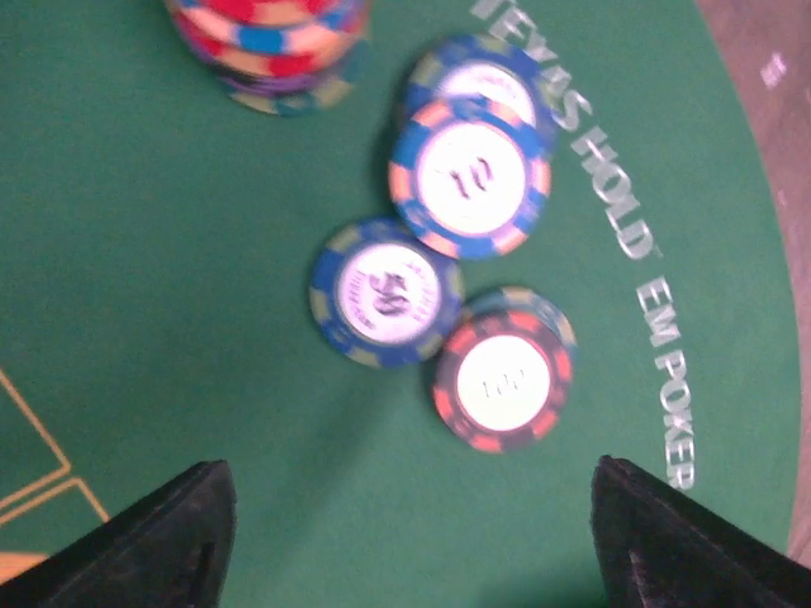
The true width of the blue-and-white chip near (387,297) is 1.6 inches.
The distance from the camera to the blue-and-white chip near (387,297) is 5.2 inches.
